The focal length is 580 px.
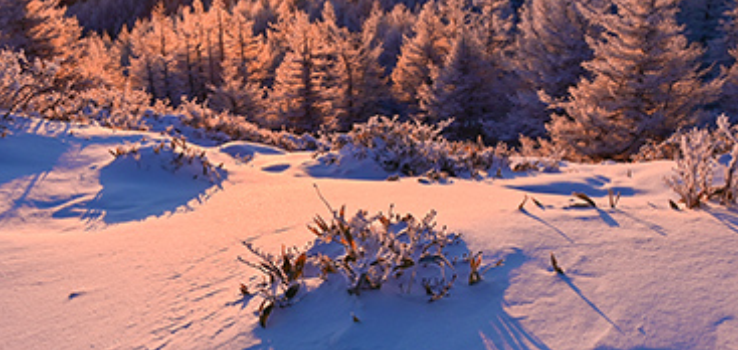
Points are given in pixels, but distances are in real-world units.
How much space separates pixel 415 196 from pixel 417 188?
55 cm

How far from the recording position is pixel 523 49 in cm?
2903

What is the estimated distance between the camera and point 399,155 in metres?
7.62

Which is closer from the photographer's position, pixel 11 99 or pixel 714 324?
pixel 714 324

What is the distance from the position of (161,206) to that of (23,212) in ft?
3.83

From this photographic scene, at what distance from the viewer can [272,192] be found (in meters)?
5.48

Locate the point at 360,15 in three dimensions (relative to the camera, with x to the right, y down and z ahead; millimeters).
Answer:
(-1193, -17305, 61914)

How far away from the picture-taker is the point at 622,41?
64.0 ft

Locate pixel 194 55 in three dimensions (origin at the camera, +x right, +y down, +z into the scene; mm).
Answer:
(-12096, -8197, 37934)

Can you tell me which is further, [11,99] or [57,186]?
[11,99]

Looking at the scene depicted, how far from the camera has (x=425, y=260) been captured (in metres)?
3.02

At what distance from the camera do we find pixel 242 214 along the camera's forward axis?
4.58 m

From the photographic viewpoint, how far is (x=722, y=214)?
3643 millimetres

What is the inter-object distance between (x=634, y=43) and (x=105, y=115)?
53.5 feet

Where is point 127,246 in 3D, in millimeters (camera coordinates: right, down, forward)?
(-1623, 476, 3733)

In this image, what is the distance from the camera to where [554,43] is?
27.6 meters

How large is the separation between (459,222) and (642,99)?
18.0 meters

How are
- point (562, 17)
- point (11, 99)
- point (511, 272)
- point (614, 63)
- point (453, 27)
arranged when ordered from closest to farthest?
point (511, 272) → point (11, 99) → point (614, 63) → point (562, 17) → point (453, 27)

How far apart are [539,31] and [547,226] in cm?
2621

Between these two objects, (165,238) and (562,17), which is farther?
(562,17)

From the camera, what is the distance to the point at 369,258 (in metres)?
2.86

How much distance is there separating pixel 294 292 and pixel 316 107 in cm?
2895

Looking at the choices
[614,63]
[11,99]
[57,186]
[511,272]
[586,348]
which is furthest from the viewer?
[614,63]
